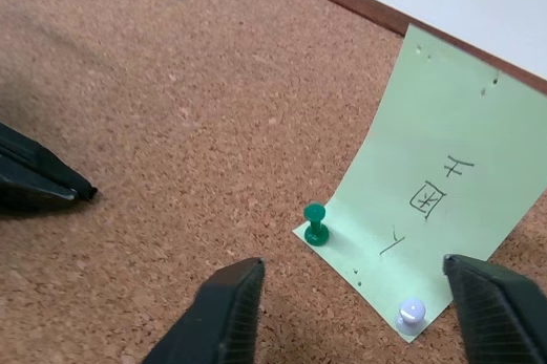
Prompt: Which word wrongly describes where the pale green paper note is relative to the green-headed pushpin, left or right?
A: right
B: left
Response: B: left

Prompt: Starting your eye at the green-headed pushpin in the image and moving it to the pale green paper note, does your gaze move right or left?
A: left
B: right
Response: B: right

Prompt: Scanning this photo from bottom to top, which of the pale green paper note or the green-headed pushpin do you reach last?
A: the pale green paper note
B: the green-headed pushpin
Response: A: the pale green paper note

